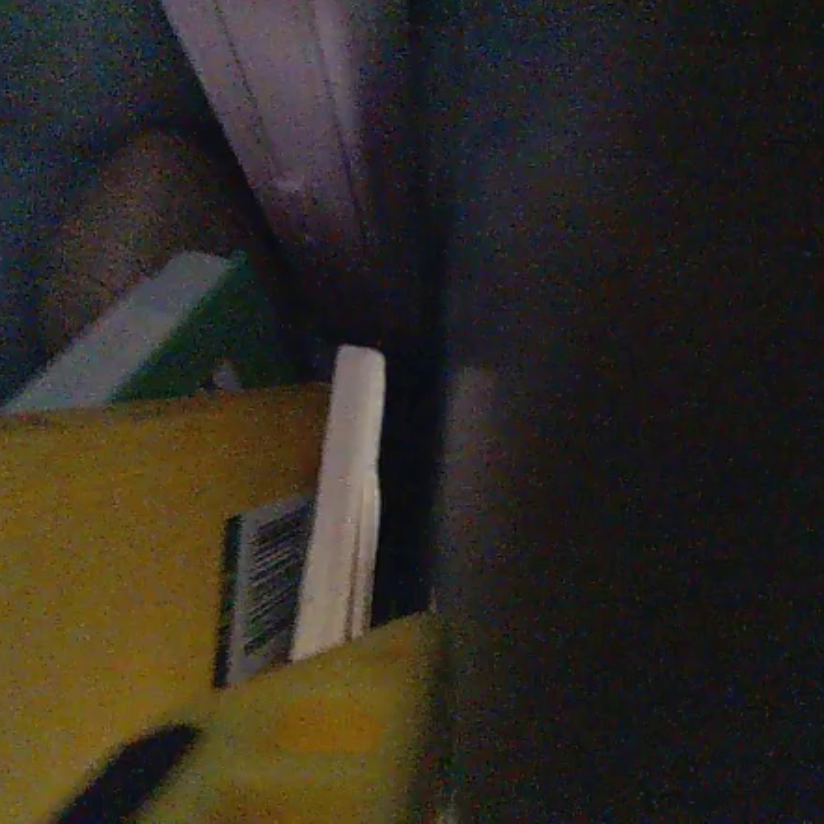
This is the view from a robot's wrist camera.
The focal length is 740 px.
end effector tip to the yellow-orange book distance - 0.055 m.
